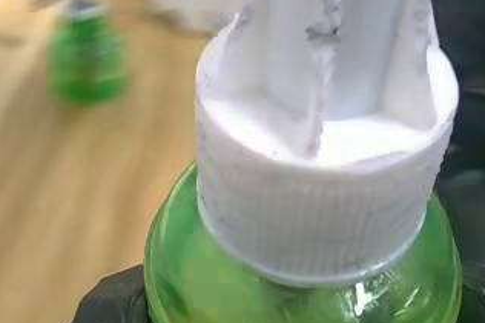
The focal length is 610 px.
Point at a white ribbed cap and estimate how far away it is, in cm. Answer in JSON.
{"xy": [326, 103], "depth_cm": 5.5}
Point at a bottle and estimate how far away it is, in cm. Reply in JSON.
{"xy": [301, 268], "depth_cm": 6.2}
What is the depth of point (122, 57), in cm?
34.9
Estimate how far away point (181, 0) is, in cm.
40.1
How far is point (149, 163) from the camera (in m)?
0.311
